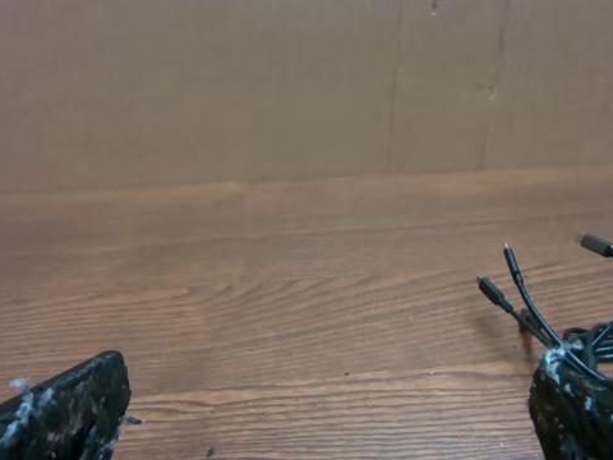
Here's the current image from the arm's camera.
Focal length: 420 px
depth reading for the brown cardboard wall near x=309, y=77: 54.8 cm
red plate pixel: can't see any red plate
